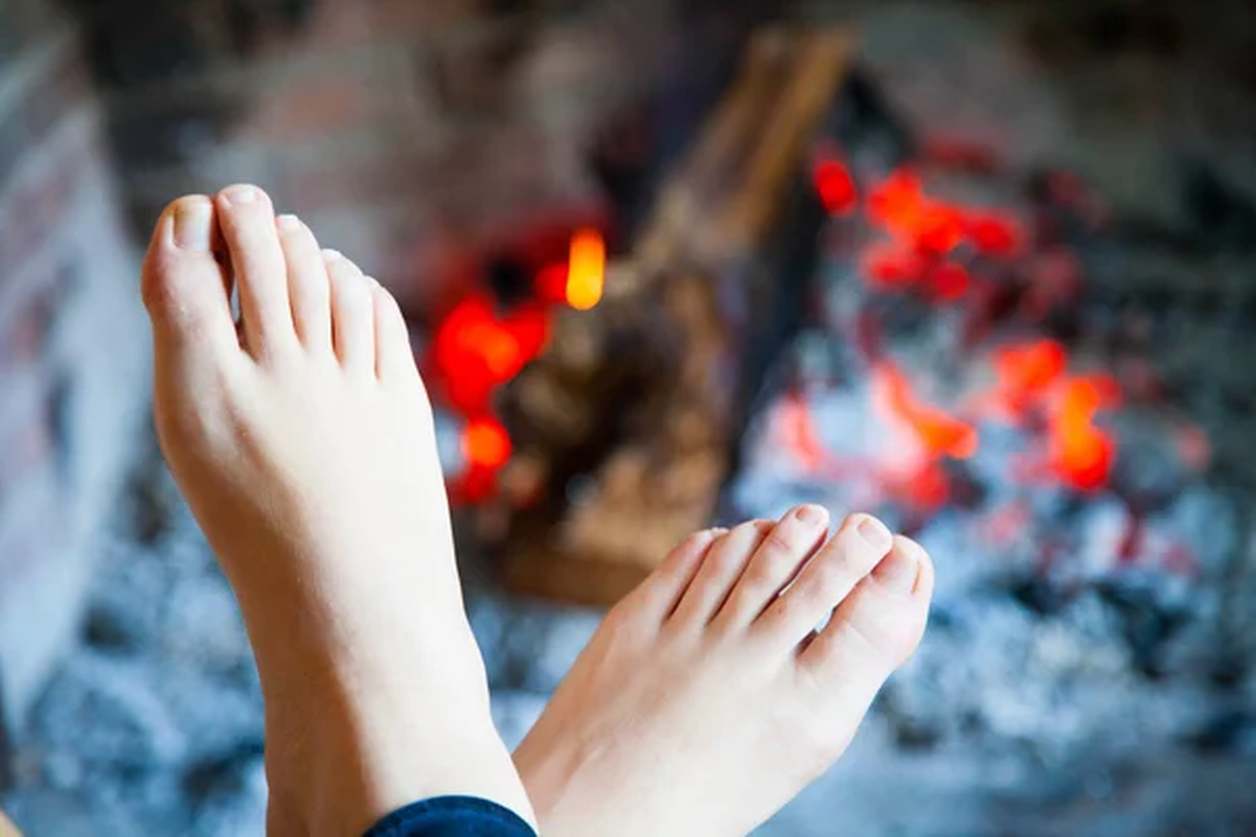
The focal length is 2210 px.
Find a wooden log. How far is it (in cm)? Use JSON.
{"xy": [666, 344], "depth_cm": 117.4}
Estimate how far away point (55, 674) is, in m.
1.146
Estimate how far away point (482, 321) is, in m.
1.354
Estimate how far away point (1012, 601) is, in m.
1.155
